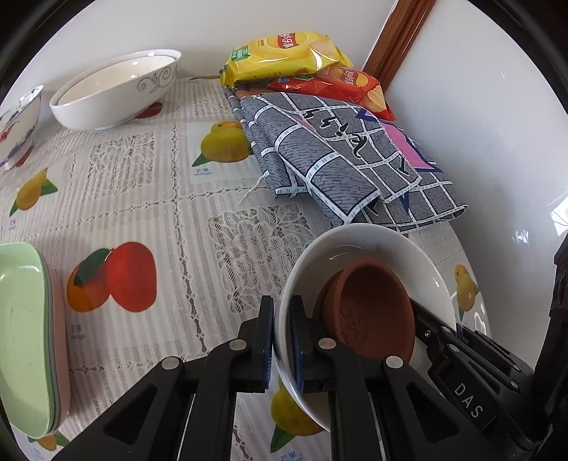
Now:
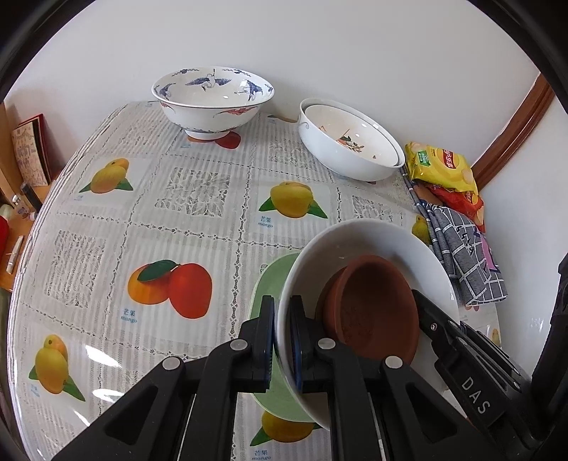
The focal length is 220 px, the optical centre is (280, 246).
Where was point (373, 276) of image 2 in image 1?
moved
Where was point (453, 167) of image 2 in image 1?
[295, 45]
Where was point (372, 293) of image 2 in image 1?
moved
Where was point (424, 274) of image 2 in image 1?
moved
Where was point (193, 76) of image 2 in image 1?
out of view
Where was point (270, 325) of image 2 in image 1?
on the gripper
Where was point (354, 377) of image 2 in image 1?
on the gripper
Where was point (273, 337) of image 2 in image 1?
on the gripper
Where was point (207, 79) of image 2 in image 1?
out of view
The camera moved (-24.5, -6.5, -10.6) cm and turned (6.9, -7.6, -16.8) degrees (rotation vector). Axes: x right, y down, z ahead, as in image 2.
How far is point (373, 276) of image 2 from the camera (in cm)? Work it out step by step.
Same point in image 1: it moved, so can't triangulate
Depth by eye ≈ 12.1 cm
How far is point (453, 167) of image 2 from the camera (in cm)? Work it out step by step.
Same point in image 1: (295, 45)
Lens distortion: too large to triangulate
Depth by eye ≈ 33.8 cm
